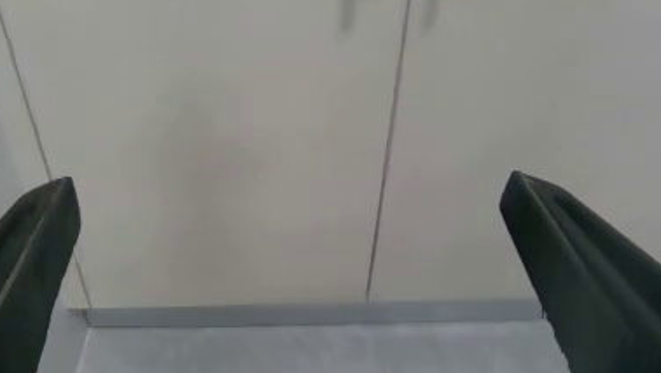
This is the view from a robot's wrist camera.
**Question:** whats closer to the camera point (556, 153) or point (219, 74)
**Answer:** Point (219, 74).

**Question:** Please report the distance between the lens and the double cabinet doors at (394, 74).
**Answer:** 0.640 m.

**Question:** What's the range from the camera to point (161, 223)?
**Answer:** 0.715 m.

**Question:** Point (140, 49) or point (111, 204), farther from camera?
**Answer:** Point (111, 204).

**Question:** From this vantage point, how far off is point (259, 27)?
**Answer:** 0.585 m.

**Question:** How far does point (100, 139) lie from the point of view of this shot?
**Answer:** 0.632 m.

**Question:** Give me the direct distance from the double cabinet doors at (394, 74) to point (556, 153).
**Answer:** 0.241 m.

